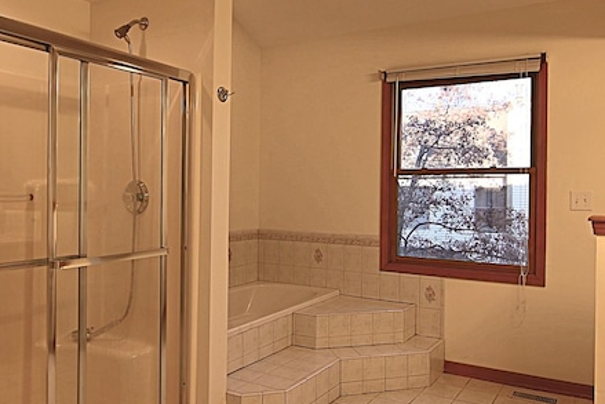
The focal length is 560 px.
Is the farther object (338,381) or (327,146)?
(327,146)

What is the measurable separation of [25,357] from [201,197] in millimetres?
1011

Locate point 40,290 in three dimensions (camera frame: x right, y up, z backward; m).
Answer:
(-1.05, -0.35, -2.28)

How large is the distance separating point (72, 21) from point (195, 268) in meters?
1.44

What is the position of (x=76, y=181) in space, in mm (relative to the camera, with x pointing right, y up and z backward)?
(-892, 82, -2245)

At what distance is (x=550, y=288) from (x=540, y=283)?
0.21 feet

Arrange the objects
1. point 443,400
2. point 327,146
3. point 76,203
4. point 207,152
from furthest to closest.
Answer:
point 327,146 → point 443,400 → point 207,152 → point 76,203

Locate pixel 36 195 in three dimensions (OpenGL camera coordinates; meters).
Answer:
(-1.07, 0.03, -2.29)

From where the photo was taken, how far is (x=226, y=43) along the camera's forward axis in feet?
8.95

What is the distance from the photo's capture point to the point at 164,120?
262 cm

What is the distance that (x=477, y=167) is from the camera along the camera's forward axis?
3.66m

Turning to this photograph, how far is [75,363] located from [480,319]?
247cm

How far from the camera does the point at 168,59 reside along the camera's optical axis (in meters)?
2.78

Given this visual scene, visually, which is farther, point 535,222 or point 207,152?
point 535,222

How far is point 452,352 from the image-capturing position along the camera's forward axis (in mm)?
3738

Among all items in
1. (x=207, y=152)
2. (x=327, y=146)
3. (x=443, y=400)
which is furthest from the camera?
(x=327, y=146)

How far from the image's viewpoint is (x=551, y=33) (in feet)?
11.1

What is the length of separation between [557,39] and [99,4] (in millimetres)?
2641

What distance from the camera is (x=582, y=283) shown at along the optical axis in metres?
3.31

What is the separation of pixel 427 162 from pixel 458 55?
0.73 meters

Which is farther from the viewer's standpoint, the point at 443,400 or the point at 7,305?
the point at 443,400

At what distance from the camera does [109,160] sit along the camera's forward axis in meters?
2.40

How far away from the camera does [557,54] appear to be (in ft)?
11.0
